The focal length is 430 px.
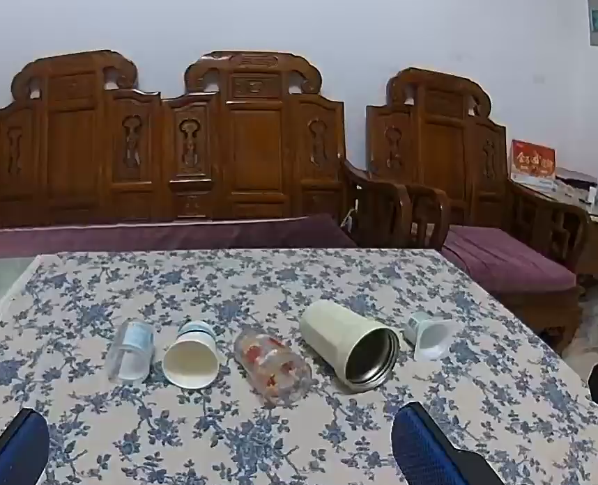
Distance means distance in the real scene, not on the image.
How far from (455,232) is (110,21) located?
1.55 meters

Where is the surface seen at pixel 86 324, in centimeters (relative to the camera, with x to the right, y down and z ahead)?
(-33.6, 12.8, 61.5)

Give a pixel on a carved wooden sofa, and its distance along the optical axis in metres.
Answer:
(110,157), 1.478 metres

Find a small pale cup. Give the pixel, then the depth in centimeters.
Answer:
(432, 337), 61.3 centimeters

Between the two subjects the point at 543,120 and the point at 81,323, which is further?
the point at 543,120

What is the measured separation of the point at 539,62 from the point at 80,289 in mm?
2186

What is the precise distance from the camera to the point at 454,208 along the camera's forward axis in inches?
69.89

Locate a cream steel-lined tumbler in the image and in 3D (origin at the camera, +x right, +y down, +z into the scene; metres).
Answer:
(352, 343), at (0.066, 0.120, 0.505)

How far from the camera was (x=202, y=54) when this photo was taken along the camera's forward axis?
4.964ft

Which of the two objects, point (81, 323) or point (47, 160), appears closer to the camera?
point (81, 323)

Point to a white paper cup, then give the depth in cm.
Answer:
[192,355], 50.0 cm

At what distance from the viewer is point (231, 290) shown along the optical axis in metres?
0.78

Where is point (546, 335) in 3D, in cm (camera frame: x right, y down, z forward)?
(92.7, 30.5, 136.9)

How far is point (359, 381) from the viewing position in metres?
0.54

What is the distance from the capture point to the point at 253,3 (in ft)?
4.89

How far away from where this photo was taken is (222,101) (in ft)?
5.08

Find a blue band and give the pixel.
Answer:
(136, 335)

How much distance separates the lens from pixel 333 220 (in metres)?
1.60

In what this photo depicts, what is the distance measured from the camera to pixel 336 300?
2.551ft

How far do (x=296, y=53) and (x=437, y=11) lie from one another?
68.7cm

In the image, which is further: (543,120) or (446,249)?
(543,120)

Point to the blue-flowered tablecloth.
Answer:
(223, 484)

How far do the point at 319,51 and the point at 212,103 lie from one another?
478 millimetres
